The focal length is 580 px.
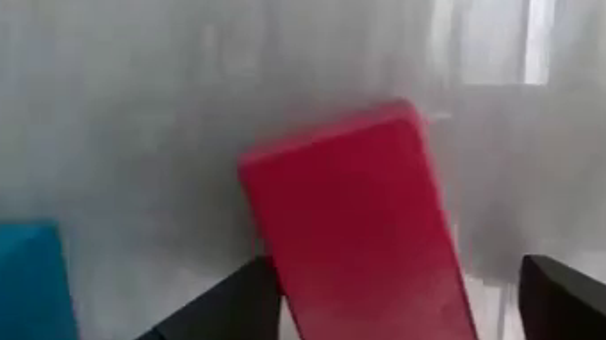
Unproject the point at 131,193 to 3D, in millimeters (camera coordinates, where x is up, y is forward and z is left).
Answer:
(-4, 112, 32)

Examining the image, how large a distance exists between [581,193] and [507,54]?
3.1 centimetres

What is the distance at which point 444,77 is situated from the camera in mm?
103

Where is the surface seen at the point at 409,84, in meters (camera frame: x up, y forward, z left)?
(0.015, 0.104, -0.019)

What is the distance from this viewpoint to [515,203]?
0.357 ft

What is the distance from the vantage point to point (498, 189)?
10.8 cm

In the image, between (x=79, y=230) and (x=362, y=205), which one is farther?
(x=79, y=230)

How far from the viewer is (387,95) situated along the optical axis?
0.105m

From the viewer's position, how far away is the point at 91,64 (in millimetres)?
106

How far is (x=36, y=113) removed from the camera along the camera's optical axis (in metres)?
0.109

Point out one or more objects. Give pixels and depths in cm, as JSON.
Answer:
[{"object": "red block", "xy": [368, 278], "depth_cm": 9.5}]

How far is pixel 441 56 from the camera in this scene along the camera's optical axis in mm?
103

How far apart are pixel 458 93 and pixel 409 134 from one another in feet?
0.067

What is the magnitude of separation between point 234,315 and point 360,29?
0.176 feet

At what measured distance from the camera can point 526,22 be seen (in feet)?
0.329

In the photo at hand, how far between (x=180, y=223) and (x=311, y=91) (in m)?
0.036

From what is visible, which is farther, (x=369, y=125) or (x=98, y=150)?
(x=98, y=150)
